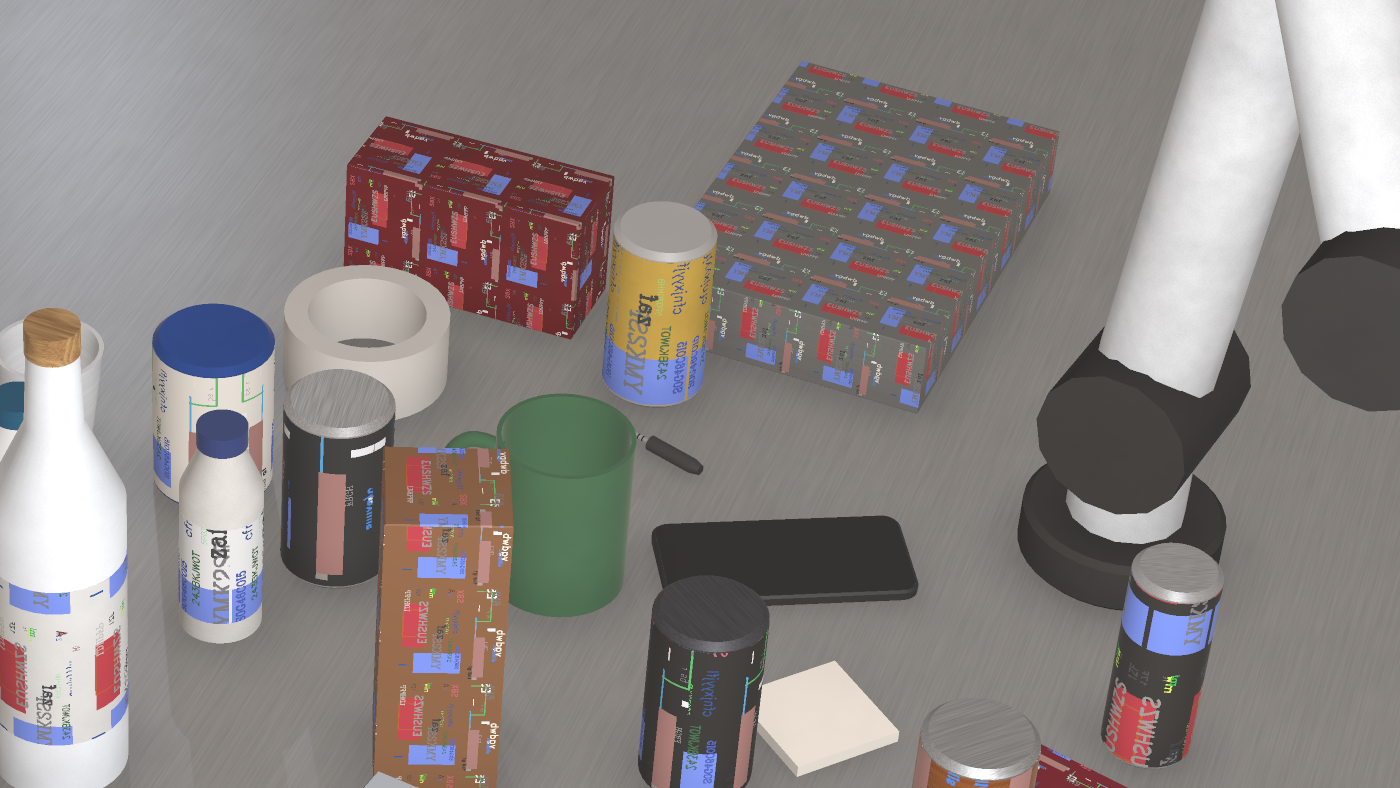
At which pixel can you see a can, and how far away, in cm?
[1161, 655], 225.4 cm

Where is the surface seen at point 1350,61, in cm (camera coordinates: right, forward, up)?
(35.1, 213.0, 17.9)

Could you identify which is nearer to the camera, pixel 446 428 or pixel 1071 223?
pixel 446 428

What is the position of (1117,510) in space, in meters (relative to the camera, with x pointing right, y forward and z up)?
(0.252, 2.390, -0.070)

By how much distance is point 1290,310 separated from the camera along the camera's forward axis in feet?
7.056

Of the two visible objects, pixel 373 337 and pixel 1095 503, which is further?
pixel 373 337

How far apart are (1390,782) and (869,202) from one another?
0.579m

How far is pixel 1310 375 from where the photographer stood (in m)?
2.166

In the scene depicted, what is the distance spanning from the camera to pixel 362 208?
260.3cm

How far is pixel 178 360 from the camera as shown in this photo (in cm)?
237.0

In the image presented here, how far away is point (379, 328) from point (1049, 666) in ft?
1.678

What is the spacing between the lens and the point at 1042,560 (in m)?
2.433

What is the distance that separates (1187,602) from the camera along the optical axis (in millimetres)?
2231

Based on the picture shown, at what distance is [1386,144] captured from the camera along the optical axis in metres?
2.132

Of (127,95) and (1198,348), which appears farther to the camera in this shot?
(127,95)

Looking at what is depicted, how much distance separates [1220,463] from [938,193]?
0.284 metres

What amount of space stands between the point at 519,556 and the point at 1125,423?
1.213ft

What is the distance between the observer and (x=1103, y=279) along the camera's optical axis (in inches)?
106.81
